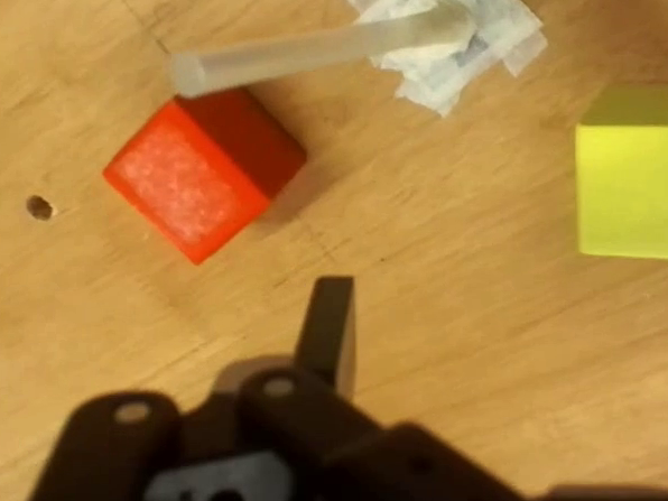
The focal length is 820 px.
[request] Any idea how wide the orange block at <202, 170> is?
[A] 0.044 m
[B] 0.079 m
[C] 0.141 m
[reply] A
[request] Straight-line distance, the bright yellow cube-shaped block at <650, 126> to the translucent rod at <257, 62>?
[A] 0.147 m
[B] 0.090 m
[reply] B
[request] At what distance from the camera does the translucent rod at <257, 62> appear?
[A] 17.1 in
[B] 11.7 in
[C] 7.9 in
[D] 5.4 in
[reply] D
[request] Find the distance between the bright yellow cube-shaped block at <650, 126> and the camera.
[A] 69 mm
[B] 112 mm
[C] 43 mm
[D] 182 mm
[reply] D
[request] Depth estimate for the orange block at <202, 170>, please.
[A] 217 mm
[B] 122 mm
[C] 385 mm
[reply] A
